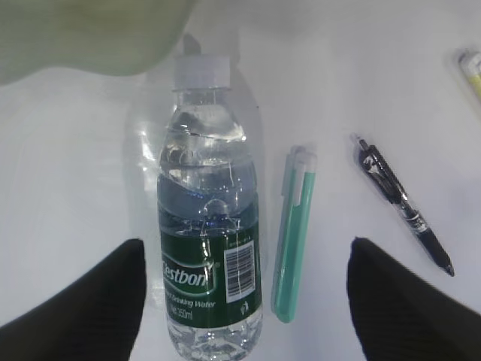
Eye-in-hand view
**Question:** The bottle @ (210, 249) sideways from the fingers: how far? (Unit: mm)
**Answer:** 19 mm left, more or less.

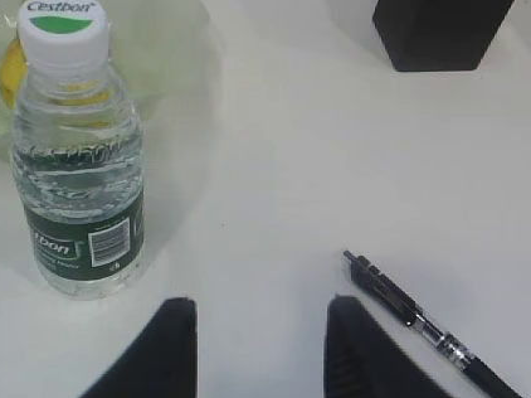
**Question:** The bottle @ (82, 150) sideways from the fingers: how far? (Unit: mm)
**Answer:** 73 mm left, more or less.

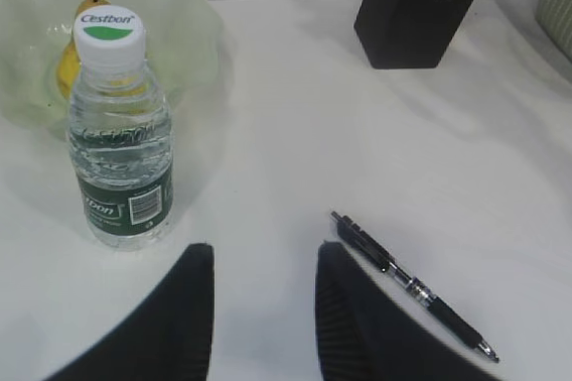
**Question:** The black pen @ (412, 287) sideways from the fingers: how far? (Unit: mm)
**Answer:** 107 mm right, more or less.

